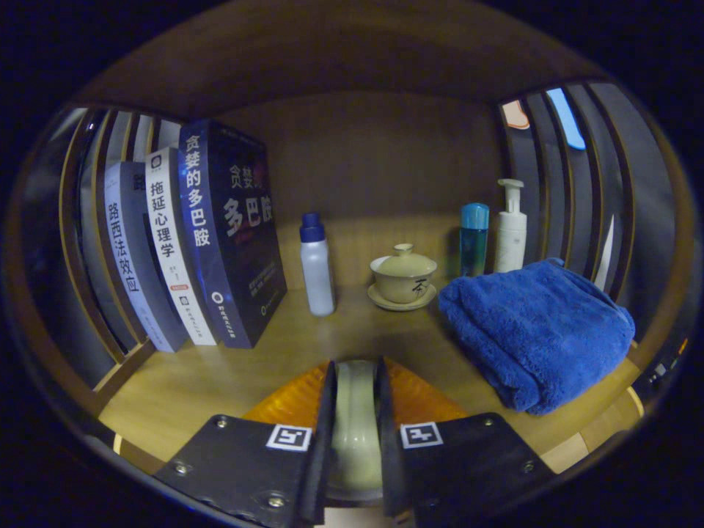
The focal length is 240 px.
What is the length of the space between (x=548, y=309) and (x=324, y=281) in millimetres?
239

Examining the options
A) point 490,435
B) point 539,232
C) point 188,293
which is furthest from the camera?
point 539,232

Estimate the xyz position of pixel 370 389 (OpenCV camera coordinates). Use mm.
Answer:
(9, 75, 109)

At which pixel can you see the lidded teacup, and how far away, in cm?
[402, 278], 25.9 cm

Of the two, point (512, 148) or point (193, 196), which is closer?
point (193, 196)

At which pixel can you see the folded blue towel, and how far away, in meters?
(537, 329), 0.132 meters

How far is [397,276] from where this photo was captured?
0.26 metres

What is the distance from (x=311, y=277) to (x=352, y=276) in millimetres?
119

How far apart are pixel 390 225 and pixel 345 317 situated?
0.562ft

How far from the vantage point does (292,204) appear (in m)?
0.34

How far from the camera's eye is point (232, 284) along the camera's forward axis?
0.692 feet

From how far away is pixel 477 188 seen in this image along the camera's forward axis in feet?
1.12

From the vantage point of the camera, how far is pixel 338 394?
0.348ft

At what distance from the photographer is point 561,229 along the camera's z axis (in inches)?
8.87

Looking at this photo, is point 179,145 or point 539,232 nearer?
point 179,145

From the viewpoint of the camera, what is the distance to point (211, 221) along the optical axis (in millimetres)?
184

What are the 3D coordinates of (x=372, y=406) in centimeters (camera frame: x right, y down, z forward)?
(0.9, 7.8, 9.5)

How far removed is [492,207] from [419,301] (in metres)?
0.24

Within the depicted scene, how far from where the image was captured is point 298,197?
0.34 m

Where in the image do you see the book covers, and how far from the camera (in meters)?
(237, 235), 0.228 meters
